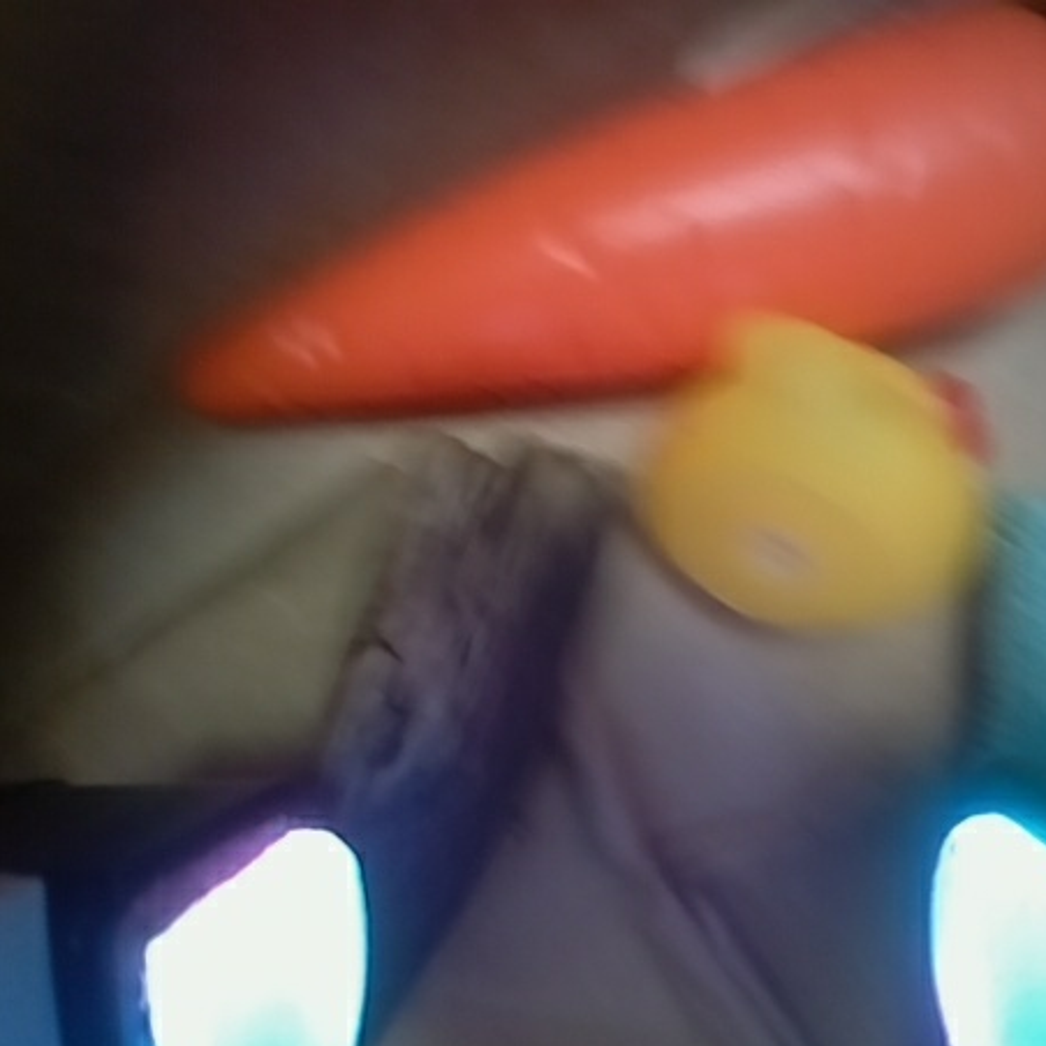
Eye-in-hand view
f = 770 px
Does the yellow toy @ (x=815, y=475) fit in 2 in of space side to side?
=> Yes
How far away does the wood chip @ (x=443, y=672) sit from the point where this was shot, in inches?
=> 3.0 in
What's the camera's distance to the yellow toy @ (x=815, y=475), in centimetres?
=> 6.4 cm
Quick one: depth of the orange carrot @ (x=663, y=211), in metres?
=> 0.064 m
